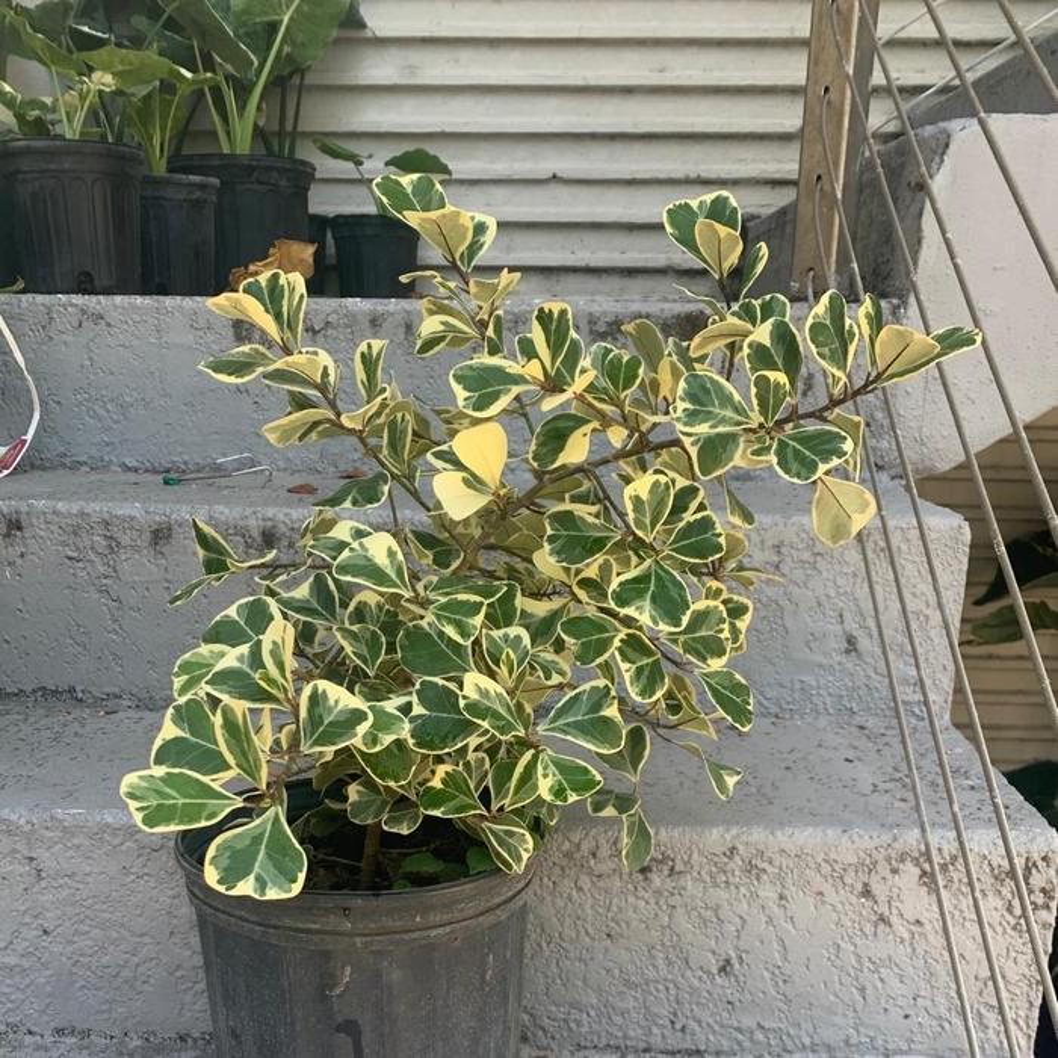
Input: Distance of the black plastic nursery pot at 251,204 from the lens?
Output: 2498 mm
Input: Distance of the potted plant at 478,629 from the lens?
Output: 1154 mm
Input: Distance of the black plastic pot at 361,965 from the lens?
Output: 1189 mm
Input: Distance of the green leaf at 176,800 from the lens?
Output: 1049 mm
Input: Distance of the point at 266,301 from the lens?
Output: 1227 mm
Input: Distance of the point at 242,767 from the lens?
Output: 1083 mm
